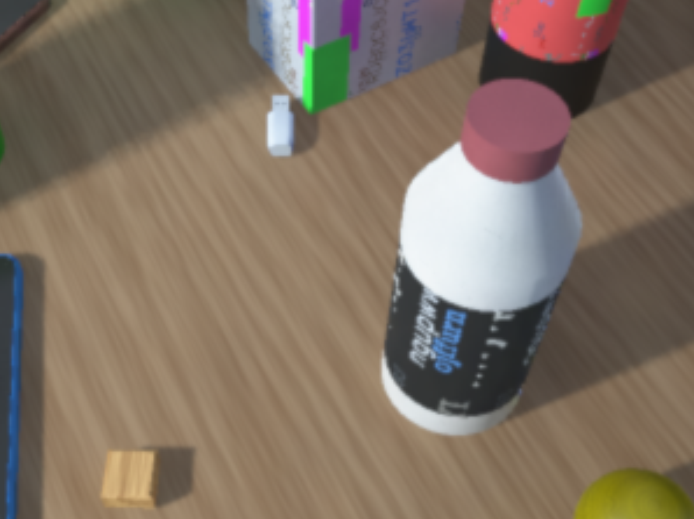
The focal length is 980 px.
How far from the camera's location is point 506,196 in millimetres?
294

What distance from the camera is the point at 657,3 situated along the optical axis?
55.4 cm

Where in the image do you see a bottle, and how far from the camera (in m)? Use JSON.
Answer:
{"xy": [480, 261], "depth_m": 0.303}

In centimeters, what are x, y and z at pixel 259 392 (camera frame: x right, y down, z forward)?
(-3.5, 5.4, 39.4)

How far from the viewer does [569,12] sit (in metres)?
0.44

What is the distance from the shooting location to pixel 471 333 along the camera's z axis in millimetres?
328

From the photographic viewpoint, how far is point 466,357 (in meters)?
0.34

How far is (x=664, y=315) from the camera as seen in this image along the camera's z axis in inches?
16.77

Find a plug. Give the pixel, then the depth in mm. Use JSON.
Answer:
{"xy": [280, 126], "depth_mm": 470}

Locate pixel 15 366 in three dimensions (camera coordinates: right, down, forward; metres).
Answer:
(-0.133, 0.043, 0.387)

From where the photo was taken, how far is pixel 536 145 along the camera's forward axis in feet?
0.92

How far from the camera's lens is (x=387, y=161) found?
0.47 metres
